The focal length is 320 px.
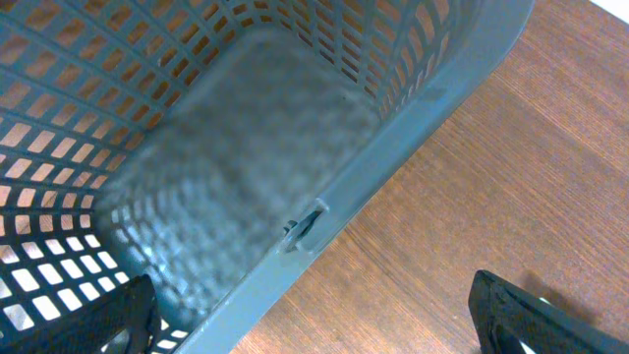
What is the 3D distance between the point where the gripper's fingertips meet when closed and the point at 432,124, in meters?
0.082

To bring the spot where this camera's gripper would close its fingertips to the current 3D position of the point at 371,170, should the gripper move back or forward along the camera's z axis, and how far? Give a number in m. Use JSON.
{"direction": "forward", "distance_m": 0.032}

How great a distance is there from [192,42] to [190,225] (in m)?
0.220

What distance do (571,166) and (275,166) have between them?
0.352m

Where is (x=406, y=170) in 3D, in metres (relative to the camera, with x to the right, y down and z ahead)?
(0.113, -0.009, 0.400)

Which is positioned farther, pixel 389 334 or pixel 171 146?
pixel 171 146

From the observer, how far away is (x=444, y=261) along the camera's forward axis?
38.0 cm

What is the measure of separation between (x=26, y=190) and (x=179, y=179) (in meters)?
0.151

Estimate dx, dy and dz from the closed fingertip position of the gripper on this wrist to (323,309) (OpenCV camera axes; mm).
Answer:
(11, 129, 299)

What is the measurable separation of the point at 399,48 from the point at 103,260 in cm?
40.3

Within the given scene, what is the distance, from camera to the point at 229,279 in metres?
0.385

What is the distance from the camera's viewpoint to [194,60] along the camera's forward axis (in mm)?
389

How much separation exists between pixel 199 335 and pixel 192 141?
12.64 inches

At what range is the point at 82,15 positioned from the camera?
10.49 inches

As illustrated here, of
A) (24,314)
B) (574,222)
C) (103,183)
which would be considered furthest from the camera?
(103,183)

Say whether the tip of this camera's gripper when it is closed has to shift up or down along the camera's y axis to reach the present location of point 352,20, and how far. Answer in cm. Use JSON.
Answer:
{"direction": "up", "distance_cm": 17.6}

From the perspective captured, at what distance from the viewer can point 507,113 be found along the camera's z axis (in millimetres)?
391

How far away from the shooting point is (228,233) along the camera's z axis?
1.288ft

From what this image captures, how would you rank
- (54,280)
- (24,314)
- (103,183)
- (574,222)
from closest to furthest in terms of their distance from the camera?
(24,314), (54,280), (574,222), (103,183)

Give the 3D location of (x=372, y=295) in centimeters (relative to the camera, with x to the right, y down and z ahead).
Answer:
(6.9, 14.3, 38.8)

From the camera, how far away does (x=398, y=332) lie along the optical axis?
1.241ft

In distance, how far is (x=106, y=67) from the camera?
0.314 metres

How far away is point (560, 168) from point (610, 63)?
14.2cm

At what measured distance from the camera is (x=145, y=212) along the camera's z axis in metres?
0.410

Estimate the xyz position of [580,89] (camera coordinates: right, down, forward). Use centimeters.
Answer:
(32.0, -10.6, 38.2)

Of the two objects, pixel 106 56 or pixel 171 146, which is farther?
pixel 171 146
